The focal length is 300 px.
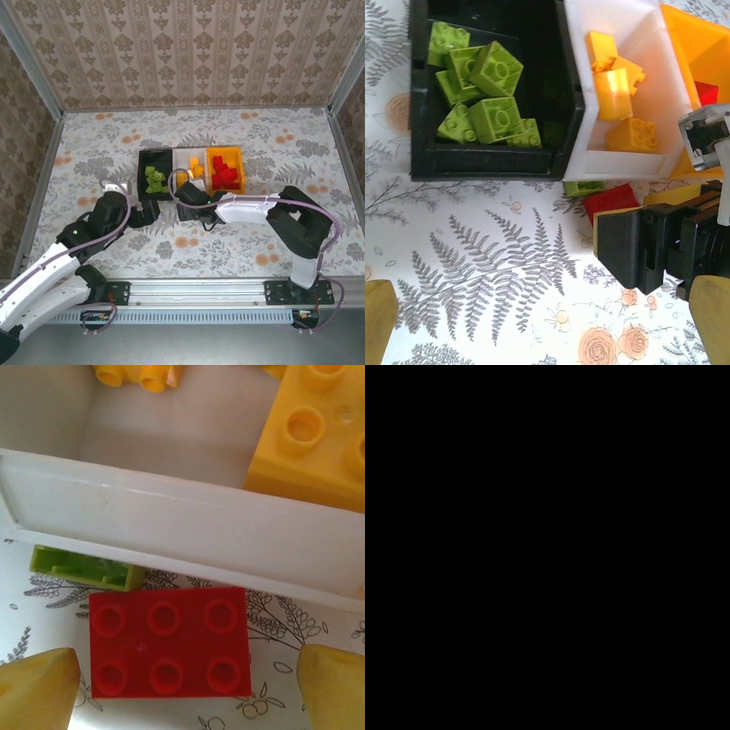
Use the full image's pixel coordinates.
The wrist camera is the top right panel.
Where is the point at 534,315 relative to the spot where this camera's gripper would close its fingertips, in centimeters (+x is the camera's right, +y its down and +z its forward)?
(-0.9, 7.1, 14.1)

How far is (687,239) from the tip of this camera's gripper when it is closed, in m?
0.125

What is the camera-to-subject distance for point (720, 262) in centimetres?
19.2

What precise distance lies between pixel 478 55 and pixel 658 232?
19.3 cm

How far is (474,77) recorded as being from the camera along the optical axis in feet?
0.744

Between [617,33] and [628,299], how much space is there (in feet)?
0.922

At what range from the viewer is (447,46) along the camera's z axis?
25.1cm

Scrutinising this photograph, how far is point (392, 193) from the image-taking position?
218 mm

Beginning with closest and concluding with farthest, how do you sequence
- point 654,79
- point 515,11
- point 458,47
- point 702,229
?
point 702,229 → point 458,47 → point 515,11 → point 654,79

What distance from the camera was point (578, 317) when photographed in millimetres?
251

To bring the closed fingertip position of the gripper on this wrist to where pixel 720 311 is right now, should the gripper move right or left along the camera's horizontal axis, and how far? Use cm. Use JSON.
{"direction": "right", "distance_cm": 4.8}

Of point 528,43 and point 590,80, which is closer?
point 590,80

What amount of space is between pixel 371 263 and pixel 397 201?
0.047 m

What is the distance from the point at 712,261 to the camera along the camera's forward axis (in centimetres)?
19.4

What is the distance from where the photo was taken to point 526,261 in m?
0.246

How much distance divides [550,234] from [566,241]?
0.056 feet

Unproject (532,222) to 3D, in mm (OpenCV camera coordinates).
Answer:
(-14, 35, 260)

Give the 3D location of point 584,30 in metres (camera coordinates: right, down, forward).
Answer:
(0.040, -0.165, 0.320)

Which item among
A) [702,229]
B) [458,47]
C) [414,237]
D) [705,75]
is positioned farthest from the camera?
[705,75]

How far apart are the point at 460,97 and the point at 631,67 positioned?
0.180 metres

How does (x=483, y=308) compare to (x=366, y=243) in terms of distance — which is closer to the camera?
(x=366, y=243)

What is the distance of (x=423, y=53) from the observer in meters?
0.176

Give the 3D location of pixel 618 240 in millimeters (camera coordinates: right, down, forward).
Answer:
(51, 42, 214)

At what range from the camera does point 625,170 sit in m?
0.278

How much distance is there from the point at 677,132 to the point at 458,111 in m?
0.201

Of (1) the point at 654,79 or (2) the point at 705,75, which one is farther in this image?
(2) the point at 705,75

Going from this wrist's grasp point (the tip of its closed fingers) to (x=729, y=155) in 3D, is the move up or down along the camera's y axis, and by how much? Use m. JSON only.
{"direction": "up", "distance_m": 0.051}
